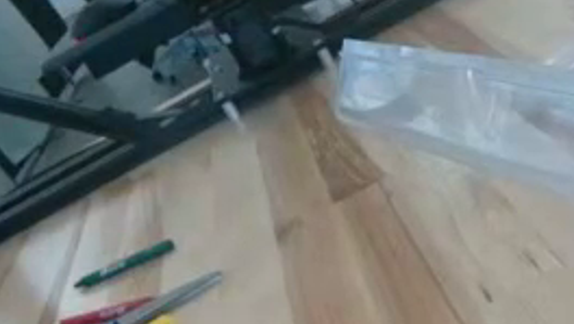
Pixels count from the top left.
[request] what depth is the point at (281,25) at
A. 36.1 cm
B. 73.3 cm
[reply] B.
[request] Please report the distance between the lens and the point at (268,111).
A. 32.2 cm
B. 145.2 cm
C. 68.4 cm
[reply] C.
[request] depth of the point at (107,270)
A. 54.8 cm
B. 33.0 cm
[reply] A.
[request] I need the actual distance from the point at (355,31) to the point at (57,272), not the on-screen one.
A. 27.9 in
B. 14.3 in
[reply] B.
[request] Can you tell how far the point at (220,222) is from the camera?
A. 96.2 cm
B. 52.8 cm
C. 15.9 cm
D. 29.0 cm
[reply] B.
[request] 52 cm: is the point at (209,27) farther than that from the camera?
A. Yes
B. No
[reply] A.
